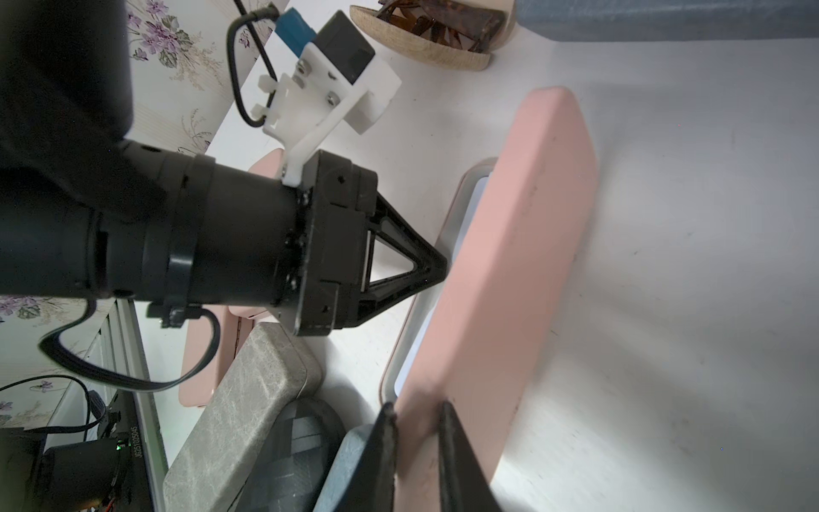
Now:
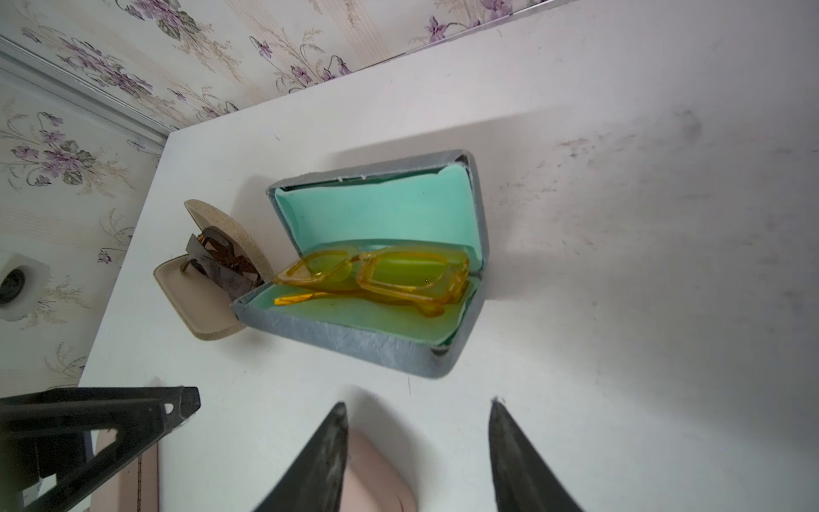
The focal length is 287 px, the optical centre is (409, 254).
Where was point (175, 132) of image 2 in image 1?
out of view
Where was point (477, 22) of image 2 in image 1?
out of view
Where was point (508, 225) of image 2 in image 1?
out of view
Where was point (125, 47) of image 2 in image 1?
out of view
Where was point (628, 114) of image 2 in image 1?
out of view
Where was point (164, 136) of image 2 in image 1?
out of view
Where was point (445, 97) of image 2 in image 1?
out of view
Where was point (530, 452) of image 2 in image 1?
on the gripper
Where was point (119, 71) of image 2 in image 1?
out of view
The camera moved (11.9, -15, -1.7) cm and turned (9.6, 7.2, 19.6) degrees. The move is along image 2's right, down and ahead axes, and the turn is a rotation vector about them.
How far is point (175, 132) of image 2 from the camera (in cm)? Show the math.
Match in image 1: out of view, so can't triangulate
Depth by eye ≈ 54.8 cm
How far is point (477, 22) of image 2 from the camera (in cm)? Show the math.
Match in image 1: out of view, so can't triangulate
Depth by eye ≈ 23.0 cm
